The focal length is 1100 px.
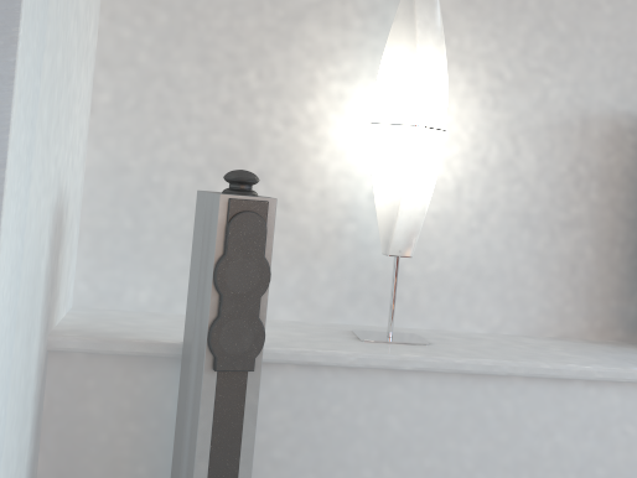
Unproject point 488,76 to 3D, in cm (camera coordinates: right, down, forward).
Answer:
(64, -62, 409)

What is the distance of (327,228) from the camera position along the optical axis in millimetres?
4062

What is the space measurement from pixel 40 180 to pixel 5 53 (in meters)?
0.68

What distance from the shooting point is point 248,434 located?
3158 mm

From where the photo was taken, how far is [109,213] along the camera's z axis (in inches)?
156

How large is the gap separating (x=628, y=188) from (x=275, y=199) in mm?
1696

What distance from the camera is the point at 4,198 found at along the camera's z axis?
86.4 inches

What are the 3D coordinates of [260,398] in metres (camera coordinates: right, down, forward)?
(-0.17, 0.49, 3.47)

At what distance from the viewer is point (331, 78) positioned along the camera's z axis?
4.03m

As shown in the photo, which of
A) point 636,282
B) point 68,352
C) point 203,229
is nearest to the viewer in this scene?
point 203,229

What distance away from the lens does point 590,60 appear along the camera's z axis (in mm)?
4134

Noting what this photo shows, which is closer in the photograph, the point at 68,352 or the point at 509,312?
the point at 68,352

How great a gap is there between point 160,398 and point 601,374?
140 centimetres

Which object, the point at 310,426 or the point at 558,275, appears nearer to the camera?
the point at 310,426

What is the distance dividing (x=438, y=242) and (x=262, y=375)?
986 millimetres

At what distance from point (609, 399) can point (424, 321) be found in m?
0.80

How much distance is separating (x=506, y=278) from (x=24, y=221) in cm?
208

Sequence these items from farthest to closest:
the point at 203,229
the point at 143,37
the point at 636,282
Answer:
the point at 636,282
the point at 143,37
the point at 203,229

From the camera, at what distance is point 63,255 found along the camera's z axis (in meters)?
3.54

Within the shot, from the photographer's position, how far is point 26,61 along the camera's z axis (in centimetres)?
241

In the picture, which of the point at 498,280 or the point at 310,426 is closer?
the point at 310,426

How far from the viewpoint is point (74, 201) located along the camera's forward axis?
372 cm

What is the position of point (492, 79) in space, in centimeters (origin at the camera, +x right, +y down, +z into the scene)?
(66, -60, 410)
